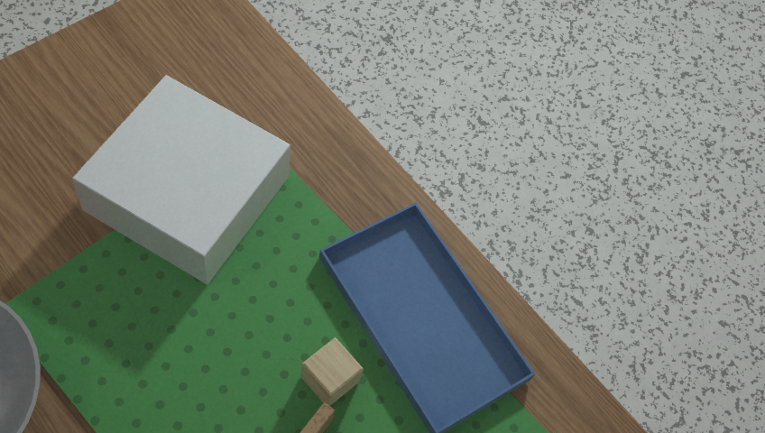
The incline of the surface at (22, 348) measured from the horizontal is 55°.
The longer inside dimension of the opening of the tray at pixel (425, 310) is 17.0 cm.
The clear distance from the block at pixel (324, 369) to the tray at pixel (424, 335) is 2.6 cm.
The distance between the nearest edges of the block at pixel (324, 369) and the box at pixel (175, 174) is 10.6 cm.
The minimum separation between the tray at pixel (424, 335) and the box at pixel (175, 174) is 6.2 cm.
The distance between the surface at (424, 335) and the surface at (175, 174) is 23.4 cm.
